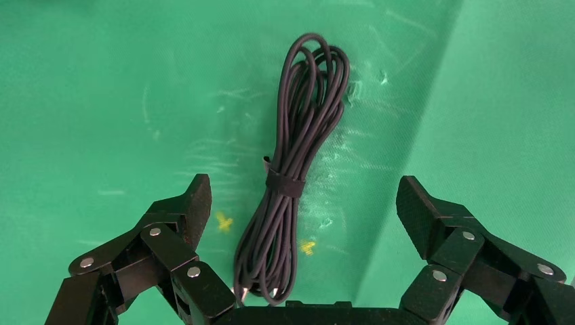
Could you work out the distance between the spot at [420, 18] and the spot at [456, 128] (metres)? Answer in a sentence.
distance from the spot at [420, 18] to the spot at [456, 128] is roughly 0.072 metres
Report the point-to-point distance between the spot at [287, 117] and the spot at [369, 59]. Use metres. Answer in a sentence.
The segment joining the spot at [287, 117] and the spot at [369, 59] has a length of 0.065 metres.
Are the camera and the spot at [369, 59] separated by more than 0.089 metres? Answer yes or no.
yes
Along the viewing direction, how far away is the spot at [479, 169] (metres)? Answer in a sentence.
The camera is separated from the spot at [479, 169] by 0.193 metres.
Say the depth of the spot at [420, 18]. Use metres. Answer in a sentence.
The camera is separated from the spot at [420, 18] by 0.179 metres.
Depth of the spot at [430, 158] from the viewer (metres)? Answer in a sentence.
The camera sees the spot at [430, 158] at a depth of 0.193 metres.
camera to the spot at [104, 40] distance pls
Use metres. Answer in a sentence.
The spot at [104, 40] is at a depth of 0.185 metres.
